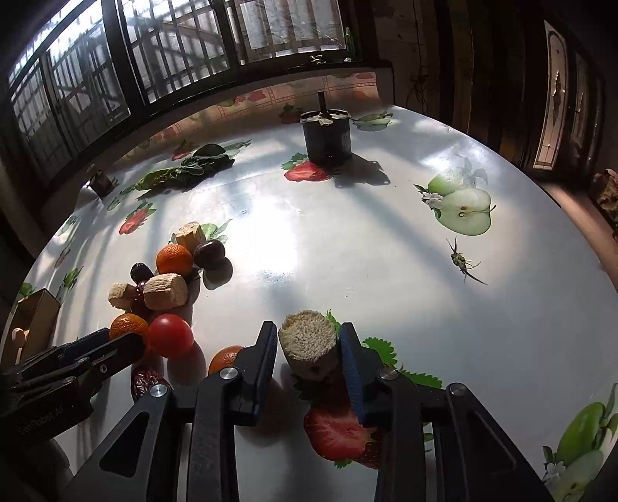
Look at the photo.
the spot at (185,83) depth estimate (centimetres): 88.0
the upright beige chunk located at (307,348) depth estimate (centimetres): 10.6
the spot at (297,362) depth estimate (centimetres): 10.5
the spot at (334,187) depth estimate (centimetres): 23.4
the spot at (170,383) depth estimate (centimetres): 12.6
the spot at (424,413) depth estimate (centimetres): 6.3
